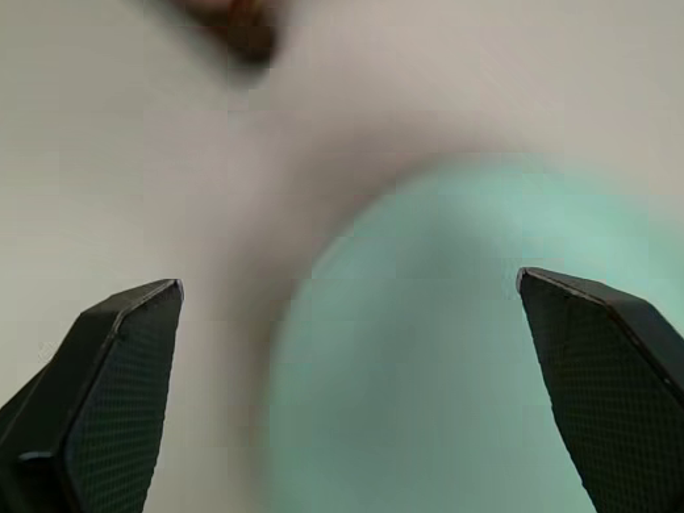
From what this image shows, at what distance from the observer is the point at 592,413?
81mm

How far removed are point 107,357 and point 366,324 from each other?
0.410 feet

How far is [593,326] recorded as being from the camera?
8.0cm

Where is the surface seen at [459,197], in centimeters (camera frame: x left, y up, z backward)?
(-4.7, 2.4, -21.4)

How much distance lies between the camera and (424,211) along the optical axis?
20.7cm

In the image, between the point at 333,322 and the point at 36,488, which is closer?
the point at 36,488

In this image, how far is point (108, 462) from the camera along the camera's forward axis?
6.4 centimetres

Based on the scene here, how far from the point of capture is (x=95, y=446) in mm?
62

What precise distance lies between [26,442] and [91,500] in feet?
0.037

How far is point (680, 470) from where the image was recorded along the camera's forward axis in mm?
64

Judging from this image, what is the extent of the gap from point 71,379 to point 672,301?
0.232 m

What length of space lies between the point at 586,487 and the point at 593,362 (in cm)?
2.0

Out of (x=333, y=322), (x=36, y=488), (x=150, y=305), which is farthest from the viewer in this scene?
(x=333, y=322)

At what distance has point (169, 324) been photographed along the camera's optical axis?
92 mm

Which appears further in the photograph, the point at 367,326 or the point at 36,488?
the point at 367,326

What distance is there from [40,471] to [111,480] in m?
0.012

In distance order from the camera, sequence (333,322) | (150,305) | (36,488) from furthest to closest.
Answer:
(333,322) → (150,305) → (36,488)

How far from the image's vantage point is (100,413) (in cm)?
6.3

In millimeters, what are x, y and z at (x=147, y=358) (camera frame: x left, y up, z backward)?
(30, -16, -80)

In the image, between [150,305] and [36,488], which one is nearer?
[36,488]

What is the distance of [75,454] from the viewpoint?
0.057m

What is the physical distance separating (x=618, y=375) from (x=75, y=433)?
71 millimetres

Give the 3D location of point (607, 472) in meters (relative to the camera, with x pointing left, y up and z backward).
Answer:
(-0.038, -0.031, -0.077)
